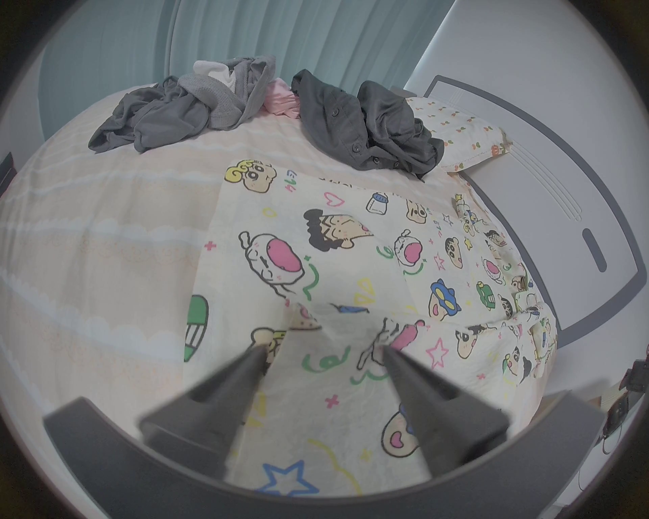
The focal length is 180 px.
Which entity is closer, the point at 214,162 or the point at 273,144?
the point at 214,162

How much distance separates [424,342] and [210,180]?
23.6 cm

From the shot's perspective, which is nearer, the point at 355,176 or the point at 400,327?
the point at 400,327

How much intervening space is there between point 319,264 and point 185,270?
93mm

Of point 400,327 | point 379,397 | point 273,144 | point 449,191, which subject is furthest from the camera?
point 449,191

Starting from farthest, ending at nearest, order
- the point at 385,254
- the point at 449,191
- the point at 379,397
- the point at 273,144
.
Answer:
the point at 449,191 → the point at 273,144 → the point at 385,254 → the point at 379,397

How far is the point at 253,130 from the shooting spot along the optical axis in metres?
0.237

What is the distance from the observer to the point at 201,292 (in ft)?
0.300

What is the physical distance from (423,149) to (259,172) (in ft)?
0.958

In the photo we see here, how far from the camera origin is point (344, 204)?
0.177 m

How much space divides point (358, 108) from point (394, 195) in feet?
0.483

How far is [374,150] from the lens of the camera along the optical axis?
0.834 ft

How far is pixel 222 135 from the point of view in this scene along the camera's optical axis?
0.205 m

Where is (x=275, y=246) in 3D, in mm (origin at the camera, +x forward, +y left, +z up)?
(124, 34, 9)

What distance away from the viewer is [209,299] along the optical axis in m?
0.091

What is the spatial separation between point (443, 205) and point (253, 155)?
0.351 meters

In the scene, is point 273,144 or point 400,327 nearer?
point 400,327

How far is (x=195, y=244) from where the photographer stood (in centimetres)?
10.8

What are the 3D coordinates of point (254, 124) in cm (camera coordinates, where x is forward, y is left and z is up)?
(25.5, 12.6, 24.4)

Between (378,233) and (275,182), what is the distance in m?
0.111

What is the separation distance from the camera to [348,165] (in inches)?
9.97

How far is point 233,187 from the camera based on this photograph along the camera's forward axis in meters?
0.133

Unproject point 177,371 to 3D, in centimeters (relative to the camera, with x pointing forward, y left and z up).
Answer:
(6.6, 7.8, -5.9)
